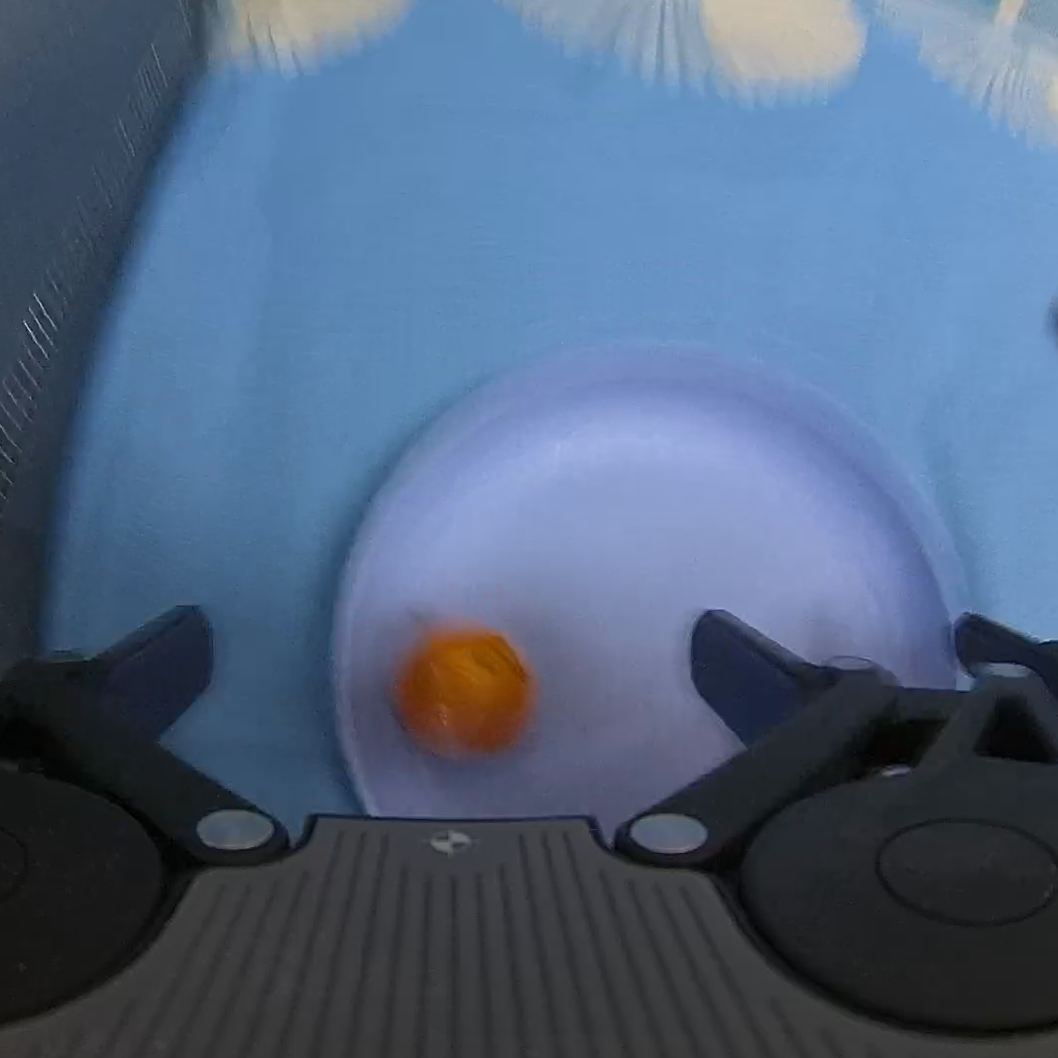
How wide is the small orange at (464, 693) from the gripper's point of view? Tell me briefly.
Maybe 1.5 inches.
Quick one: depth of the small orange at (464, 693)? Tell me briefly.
The small orange at (464, 693) sits about 7.2 inches away.
